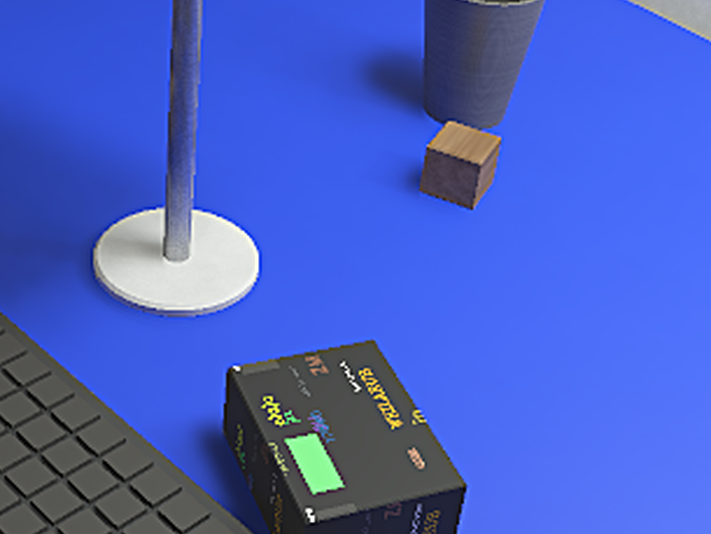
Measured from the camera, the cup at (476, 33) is 0.831 m away.
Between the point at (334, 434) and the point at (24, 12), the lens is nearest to the point at (334, 434).
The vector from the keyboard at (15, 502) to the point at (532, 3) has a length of 0.441 m.
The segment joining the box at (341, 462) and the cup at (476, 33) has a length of 0.347 m.
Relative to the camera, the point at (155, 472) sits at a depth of 0.595 m.
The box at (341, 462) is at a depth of 0.579 m.
